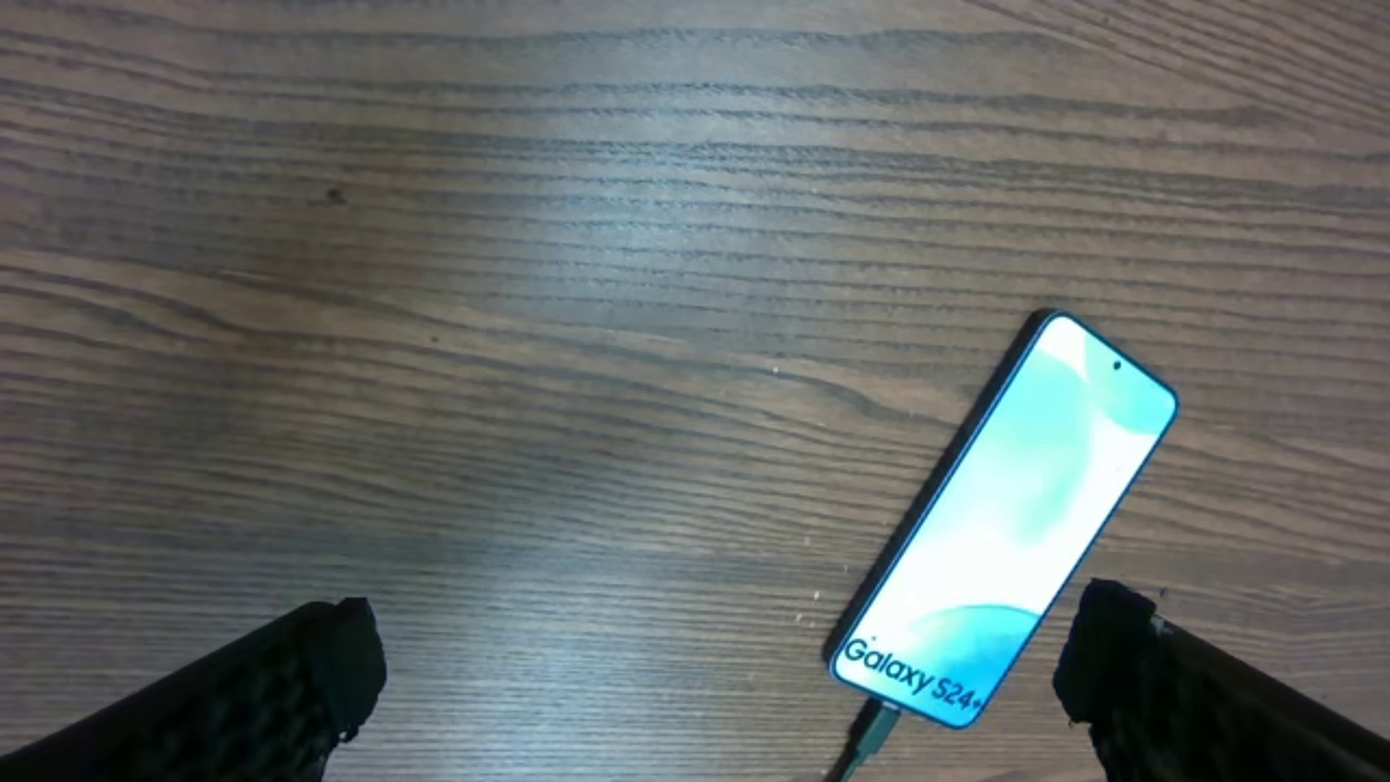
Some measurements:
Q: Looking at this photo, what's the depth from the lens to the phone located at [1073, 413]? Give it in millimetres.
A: 256 millimetres
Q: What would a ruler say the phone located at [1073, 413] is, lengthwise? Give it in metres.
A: 0.155 metres
